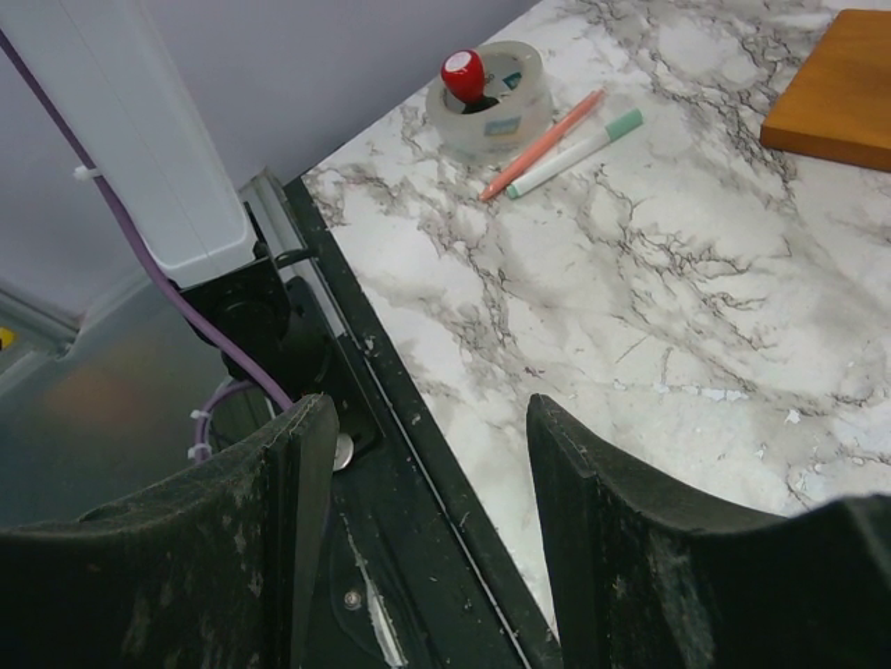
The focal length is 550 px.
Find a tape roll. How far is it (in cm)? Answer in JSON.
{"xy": [490, 135], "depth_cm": 46.9}
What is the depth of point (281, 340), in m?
0.383
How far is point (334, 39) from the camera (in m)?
0.558
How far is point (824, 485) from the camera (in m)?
0.277
